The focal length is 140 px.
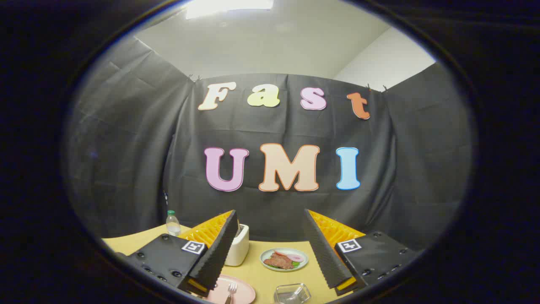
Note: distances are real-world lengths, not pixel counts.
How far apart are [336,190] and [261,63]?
7.769 feet

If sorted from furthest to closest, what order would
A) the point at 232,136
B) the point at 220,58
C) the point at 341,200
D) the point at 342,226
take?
the point at 220,58, the point at 232,136, the point at 341,200, the point at 342,226

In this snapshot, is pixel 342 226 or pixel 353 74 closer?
pixel 342 226

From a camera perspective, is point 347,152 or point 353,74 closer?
point 347,152

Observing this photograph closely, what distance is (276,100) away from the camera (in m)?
0.884

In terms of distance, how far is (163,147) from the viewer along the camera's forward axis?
30.02 inches

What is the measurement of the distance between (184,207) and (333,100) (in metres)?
1.349

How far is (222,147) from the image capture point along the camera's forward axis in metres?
0.814

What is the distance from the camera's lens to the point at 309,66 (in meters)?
1.853

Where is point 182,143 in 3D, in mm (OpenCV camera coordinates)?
(-631, -113, 816)

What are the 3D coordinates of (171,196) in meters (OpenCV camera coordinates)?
(-0.696, 0.304, 0.722)

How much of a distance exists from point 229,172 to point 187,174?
30.4 cm

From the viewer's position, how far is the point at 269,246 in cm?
56.5

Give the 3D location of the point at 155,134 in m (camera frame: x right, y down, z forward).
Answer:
(-0.840, -0.185, 0.709)

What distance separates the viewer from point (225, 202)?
0.739 m

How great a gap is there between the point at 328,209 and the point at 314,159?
34.8cm

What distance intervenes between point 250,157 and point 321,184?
1.471 feet

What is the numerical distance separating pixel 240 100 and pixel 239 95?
6.0 cm

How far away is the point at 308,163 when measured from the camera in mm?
776

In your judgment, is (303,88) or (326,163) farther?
(303,88)

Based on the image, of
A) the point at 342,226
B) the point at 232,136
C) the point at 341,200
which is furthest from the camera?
the point at 232,136

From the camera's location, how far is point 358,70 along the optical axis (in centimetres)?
131.8

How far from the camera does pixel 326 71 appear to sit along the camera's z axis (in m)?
1.937
